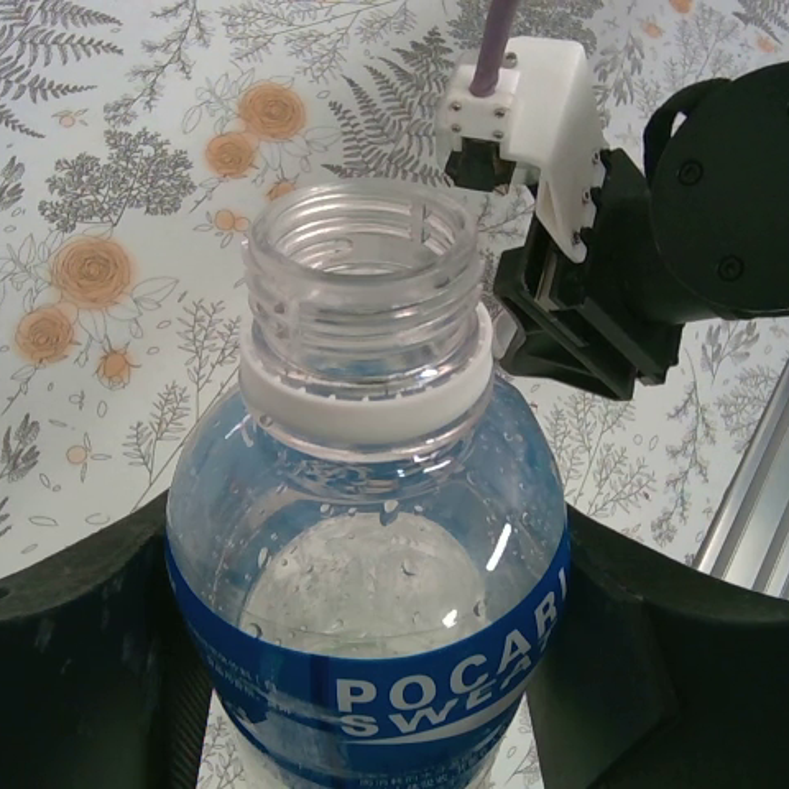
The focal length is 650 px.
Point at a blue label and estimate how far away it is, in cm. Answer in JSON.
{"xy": [408, 722], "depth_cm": 9.2}
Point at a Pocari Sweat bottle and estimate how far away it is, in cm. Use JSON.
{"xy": [369, 521], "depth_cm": 9.5}
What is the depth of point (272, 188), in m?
0.379
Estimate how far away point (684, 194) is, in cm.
16.8
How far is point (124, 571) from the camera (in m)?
0.093
